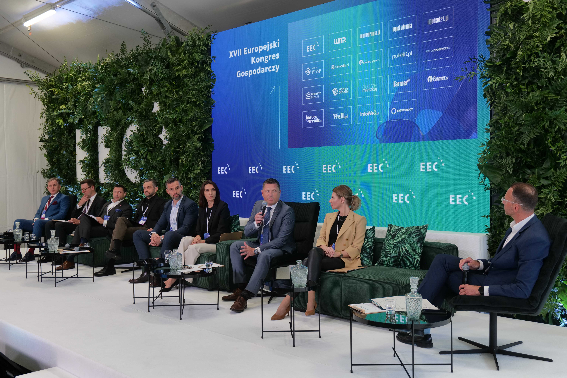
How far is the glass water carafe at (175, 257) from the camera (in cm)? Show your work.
Opposite edges: (175, 248), (176, 269)
Physical size ≈ 19.1 cm
Apparent size = sqrt((176 - 175)^2 + (269 - 248)^2) = 21 px
Focal length ≈ 570 px
Depth = focal length * physical size / apparent size = 570 * 19.1 / 21 = 518.4 cm
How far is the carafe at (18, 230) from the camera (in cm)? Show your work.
Opposite edges: (16, 221), (19, 241)
Physical size ≈ 28.9 cm
Apparent size = sqrt((19 - 16)^2 + (241 - 221)^2) = 20 px
Depth = focal length * physical size / apparent size = 570 * 28.9 / 20 = 823.6 cm
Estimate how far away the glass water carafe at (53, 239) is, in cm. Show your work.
Opposite edges: (53, 229), (53, 253)
Physical size ≈ 27.1 cm
Apparent size = 253 - 229 = 24 px
Depth = focal length * physical size / apparent size = 570 * 27.1 / 24 = 643.6 cm
